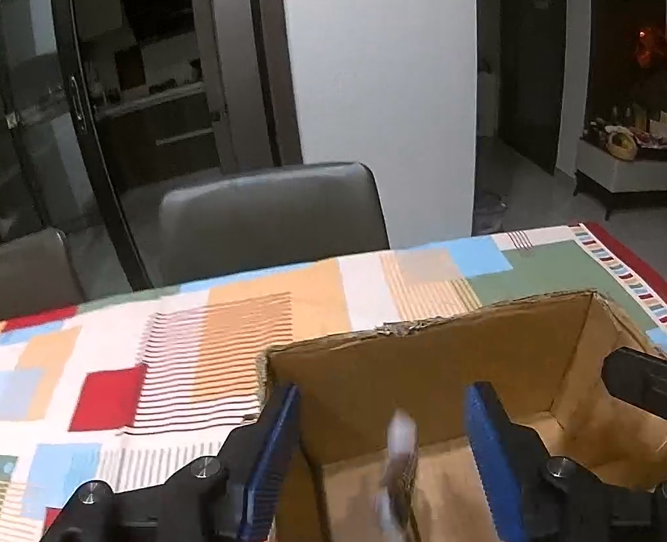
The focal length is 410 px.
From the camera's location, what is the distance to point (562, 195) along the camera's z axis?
2244 millimetres

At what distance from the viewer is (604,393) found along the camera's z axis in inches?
9.35

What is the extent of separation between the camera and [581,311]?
248 millimetres

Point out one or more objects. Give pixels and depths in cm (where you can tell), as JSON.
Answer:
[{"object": "open cardboard box", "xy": [426, 361], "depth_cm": 25.4}, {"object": "small packet", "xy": [400, 481]}]

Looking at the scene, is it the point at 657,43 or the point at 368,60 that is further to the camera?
the point at 657,43

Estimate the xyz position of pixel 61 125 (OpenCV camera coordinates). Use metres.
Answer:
(-2.062, -1.089, 2.382)

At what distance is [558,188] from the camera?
2.341 meters

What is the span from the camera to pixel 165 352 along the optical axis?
470 millimetres

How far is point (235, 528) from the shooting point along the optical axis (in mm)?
66

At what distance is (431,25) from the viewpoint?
3.494ft

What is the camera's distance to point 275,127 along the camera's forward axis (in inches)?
48.20

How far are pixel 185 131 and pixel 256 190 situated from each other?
2811 mm

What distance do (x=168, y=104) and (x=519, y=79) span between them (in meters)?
2.788

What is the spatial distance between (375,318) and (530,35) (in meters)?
2.967

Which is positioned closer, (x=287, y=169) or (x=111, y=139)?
(x=287, y=169)

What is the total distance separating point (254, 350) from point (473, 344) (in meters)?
0.279

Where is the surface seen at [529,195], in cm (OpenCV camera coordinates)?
(120.9, -48.5, 228.6)

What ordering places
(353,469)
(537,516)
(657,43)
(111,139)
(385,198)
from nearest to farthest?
(537,516) < (353,469) < (385,198) < (657,43) < (111,139)
